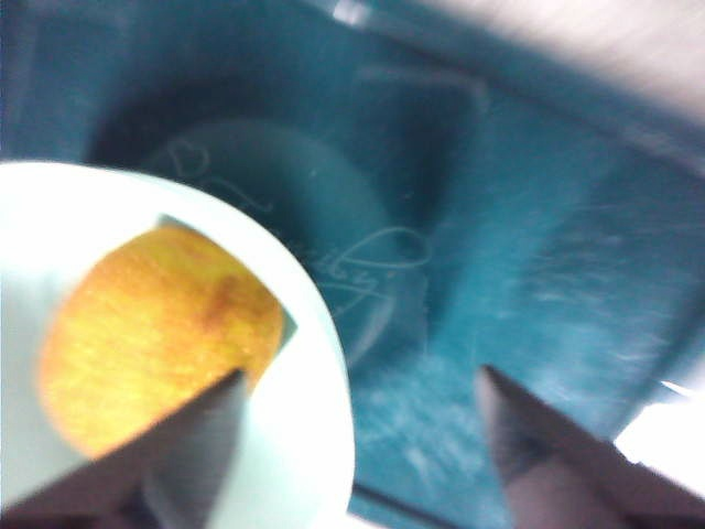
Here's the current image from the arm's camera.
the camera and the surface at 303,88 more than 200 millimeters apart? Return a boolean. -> False
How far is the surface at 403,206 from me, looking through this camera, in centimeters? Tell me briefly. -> The surface at 403,206 is at a depth of 14.6 centimeters.
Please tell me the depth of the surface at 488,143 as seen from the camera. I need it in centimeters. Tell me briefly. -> Looking through the camera, the surface at 488,143 is about 13.7 centimeters away.
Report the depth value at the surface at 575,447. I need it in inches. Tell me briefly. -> In camera coordinates, the surface at 575,447 has a depth of 3.3 inches.
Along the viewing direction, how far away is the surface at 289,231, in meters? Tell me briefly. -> From the lens, the surface at 289,231 is about 0.153 meters away.
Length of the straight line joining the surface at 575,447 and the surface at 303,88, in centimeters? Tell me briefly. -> The distance from the surface at 575,447 to the surface at 303,88 is 10.9 centimeters.
